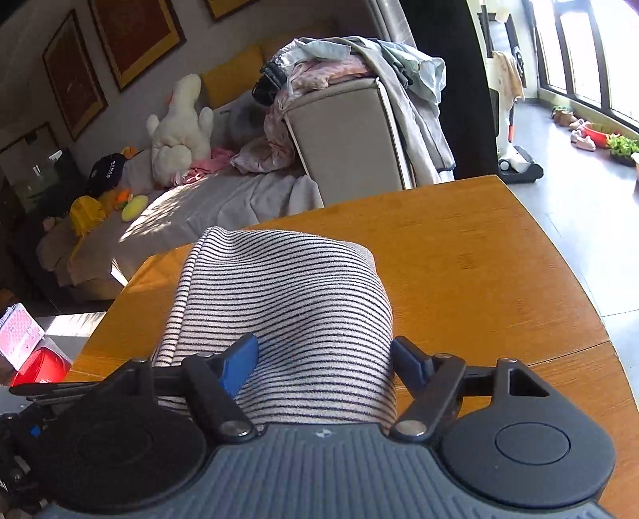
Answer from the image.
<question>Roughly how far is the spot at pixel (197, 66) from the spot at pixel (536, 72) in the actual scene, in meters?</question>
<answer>3.51</answer>
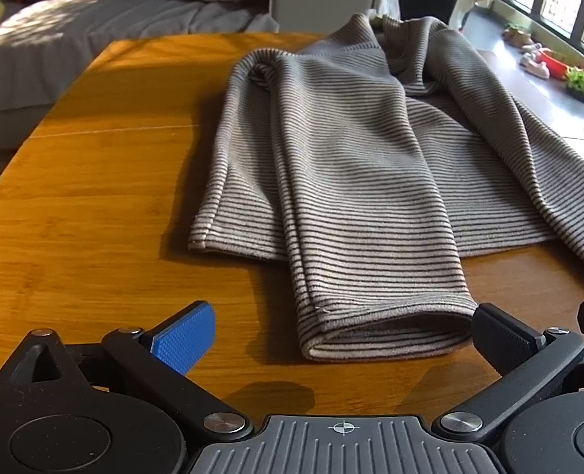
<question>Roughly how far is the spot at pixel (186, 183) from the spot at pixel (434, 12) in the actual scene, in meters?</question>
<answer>1.35</answer>
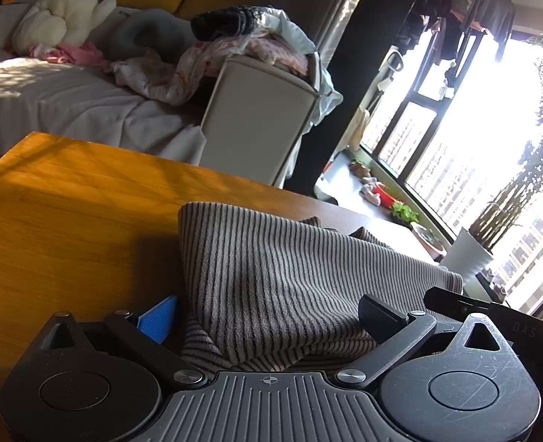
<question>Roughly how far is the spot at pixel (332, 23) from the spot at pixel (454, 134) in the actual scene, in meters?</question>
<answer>2.03</answer>
